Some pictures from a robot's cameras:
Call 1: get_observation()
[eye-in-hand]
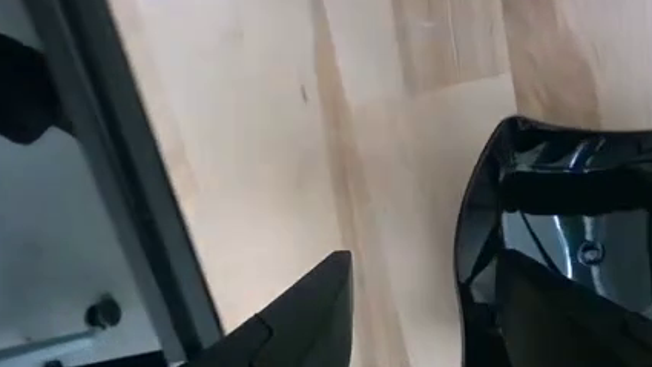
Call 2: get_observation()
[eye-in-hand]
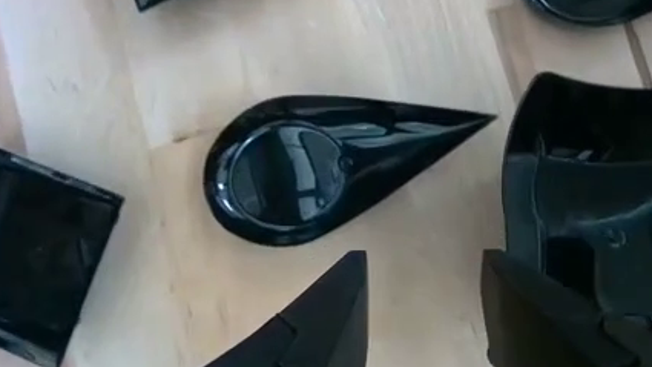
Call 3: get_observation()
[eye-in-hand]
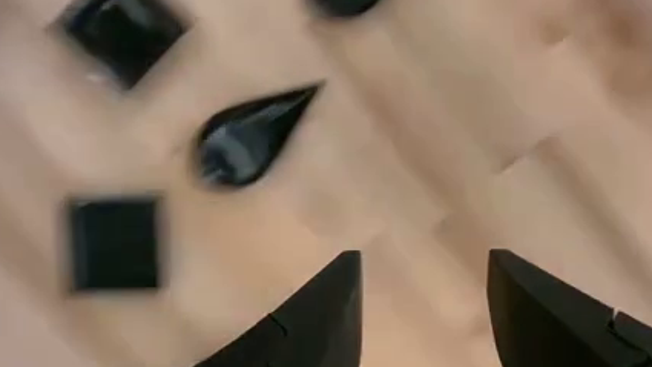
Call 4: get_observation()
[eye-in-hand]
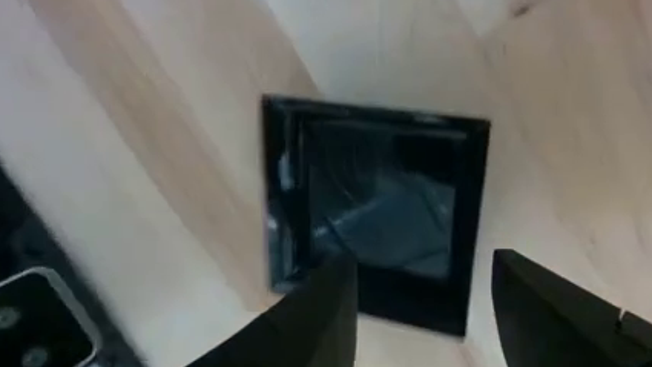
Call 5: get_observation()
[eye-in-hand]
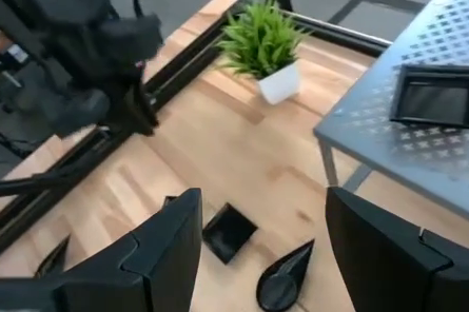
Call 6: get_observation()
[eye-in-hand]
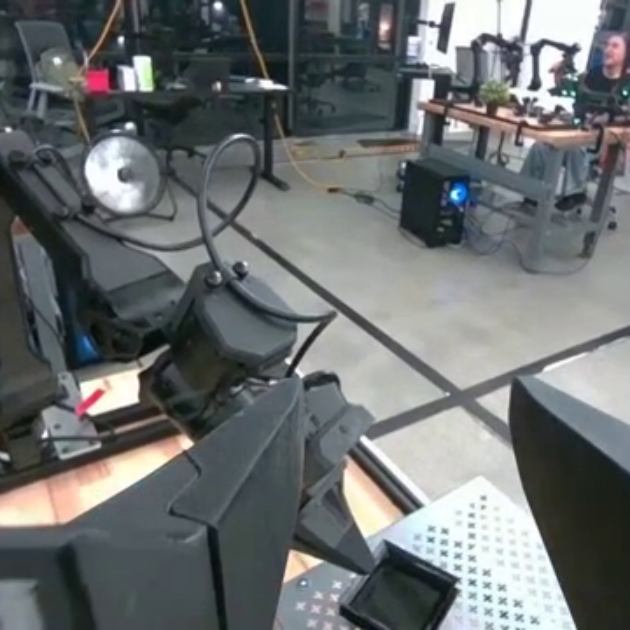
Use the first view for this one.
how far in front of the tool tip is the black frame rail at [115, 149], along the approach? The black frame rail at [115, 149]: 3.1 centimeters.
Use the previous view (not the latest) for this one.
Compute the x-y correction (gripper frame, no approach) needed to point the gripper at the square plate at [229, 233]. You'd go 2.5 centimeters left and 21.0 centimeters down.
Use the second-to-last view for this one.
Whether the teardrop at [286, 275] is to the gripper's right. Yes
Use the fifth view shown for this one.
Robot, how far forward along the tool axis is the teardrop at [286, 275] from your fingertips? Estimated 21.9 centimeters.
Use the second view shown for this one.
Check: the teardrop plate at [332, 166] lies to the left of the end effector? Yes
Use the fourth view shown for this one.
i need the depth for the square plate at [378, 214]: About 14.7 centimeters.
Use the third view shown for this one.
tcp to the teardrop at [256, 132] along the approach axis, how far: It's 21.1 centimeters.
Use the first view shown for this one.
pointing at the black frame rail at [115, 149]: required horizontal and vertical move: Approximately 8.2 centimeters left and 2.0 centimeters up.
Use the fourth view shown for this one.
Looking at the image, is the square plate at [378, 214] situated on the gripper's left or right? Going by the photo, left.
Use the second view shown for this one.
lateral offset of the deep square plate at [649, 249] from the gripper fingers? That's 7.4 centimeters right.
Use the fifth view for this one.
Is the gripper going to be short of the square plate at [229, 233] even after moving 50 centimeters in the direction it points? No
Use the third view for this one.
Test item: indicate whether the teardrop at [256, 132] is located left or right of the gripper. Left, no doubt.
